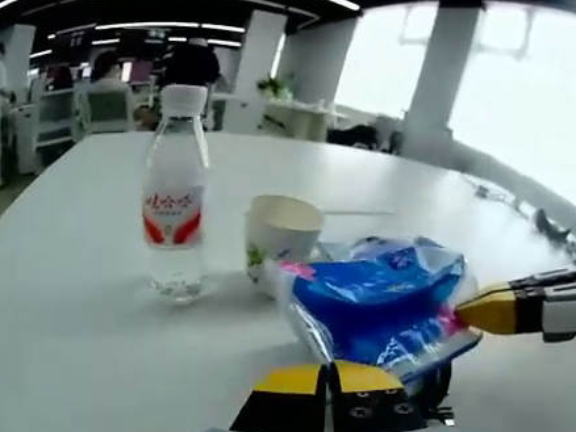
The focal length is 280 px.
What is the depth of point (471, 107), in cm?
223.4
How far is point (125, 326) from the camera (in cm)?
18.3
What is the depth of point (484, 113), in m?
2.127
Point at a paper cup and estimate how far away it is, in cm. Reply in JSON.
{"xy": [287, 237], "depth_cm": 22.0}
